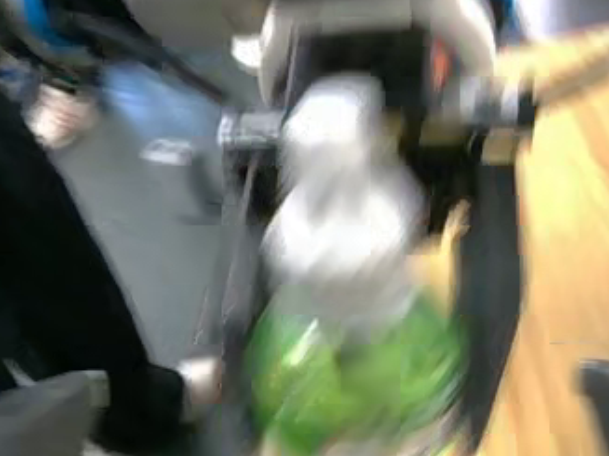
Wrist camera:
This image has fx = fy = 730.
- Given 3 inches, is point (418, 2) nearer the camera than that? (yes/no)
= no
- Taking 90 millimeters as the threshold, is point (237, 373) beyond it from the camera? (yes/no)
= yes
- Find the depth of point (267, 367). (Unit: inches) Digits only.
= 5.6
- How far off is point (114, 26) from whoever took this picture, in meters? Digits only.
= 0.280
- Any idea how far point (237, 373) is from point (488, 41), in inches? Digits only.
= 4.0
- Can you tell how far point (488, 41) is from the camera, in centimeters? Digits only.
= 18.6
